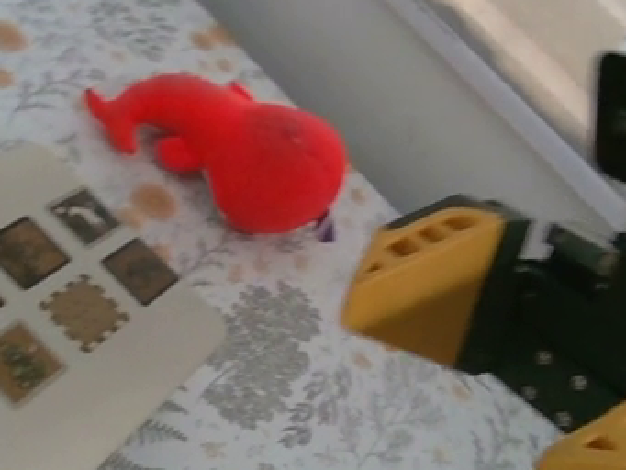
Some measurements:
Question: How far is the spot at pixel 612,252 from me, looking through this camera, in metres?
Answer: 0.243

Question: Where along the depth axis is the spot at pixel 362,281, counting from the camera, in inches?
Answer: 8.8

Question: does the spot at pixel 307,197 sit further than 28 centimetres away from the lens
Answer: Yes.

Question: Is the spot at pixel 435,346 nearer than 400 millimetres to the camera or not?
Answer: Yes.

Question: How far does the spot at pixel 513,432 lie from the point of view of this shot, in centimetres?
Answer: 67.0

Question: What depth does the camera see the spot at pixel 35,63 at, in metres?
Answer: 0.622

